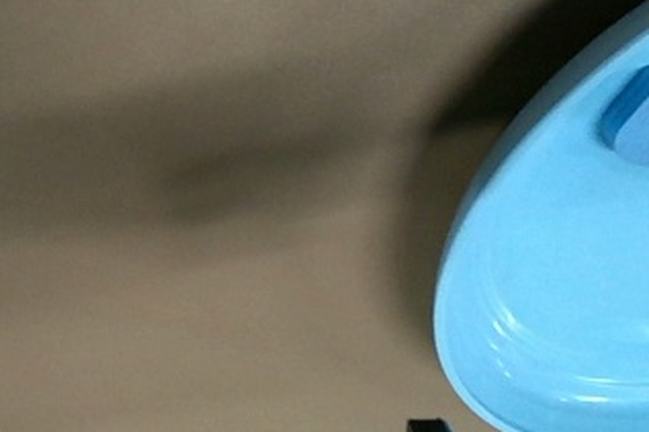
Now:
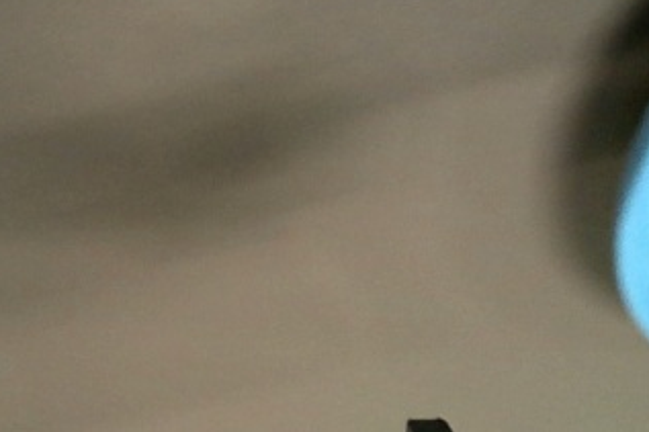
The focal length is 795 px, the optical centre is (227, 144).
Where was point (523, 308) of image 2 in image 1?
[352, 365]
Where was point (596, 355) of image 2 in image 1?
[428, 412]
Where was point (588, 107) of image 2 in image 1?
[409, 180]
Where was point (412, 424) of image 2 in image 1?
on the gripper
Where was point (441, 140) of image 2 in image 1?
[261, 202]
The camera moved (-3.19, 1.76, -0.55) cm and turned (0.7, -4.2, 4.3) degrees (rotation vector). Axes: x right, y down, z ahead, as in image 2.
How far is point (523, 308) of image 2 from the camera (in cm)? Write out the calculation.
In image 1: (352, 365)
Lens distortion: small
With the camera's turn undone = (352, 365) rotated by (-0.7, 4.2, -4.3) degrees = (430, 367)
Shift in x = 430 - 523 = -93 px
Pixels from centre = 430 - 227 = 203 px
Depth = (focal length * move right - pixels from centre * move ahead) / shift = (795 * (-3.19) - 203 * (-0.55)) / (-93) = (-2536.05 - (-111.65)) / (-93) = -2424.4 / (-93) = 26.1 cm
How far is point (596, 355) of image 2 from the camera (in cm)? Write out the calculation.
In image 1: (428, 412)
Lens distortion: small
With the camera's turn undone = (428, 412) rotated by (-0.7, 4.2, -4.3) degrees = (513, 411)
Shift in x = 513 - 596 = -83 px
Pixels from centre = 513 - 227 = 286 px
Depth = (focal length * move right - pixels from centre * move ahead) / shift = (795 * (-3.19) - 286 * (-0.55)) / (-83) = (-2536.05 - (-157.3)) / (-83) = -2378.75 / (-83) = 28.7 cm
